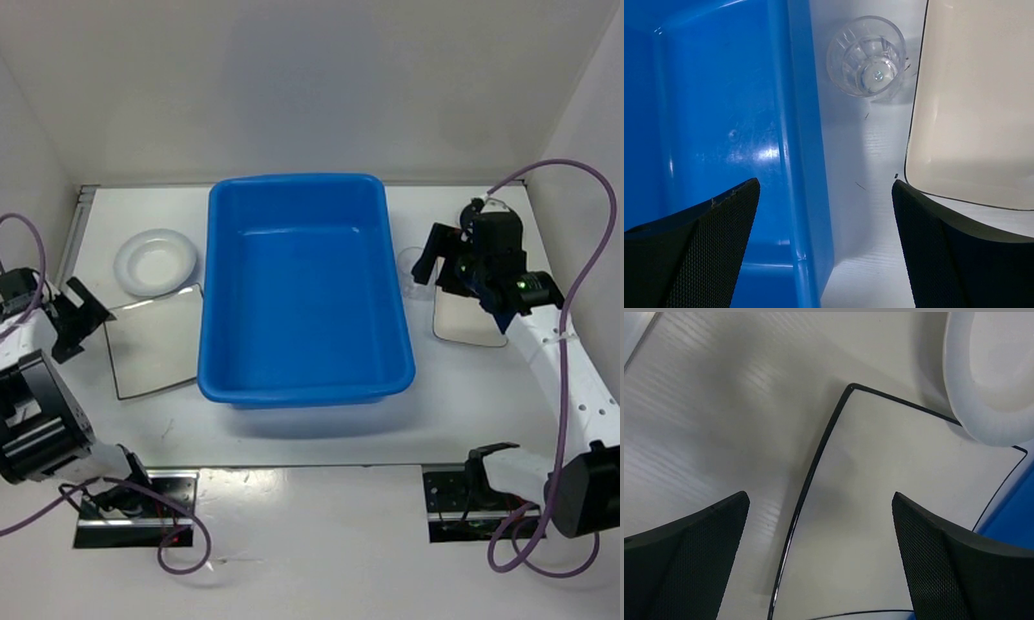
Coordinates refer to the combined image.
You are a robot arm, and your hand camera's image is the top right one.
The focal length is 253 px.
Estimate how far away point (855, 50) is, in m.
0.338
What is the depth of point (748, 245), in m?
0.409
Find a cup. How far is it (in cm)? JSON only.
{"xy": [867, 54], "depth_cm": 33.8}
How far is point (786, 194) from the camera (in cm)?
22.2
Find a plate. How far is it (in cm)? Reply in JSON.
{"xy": [976, 109], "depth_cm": 29.8}
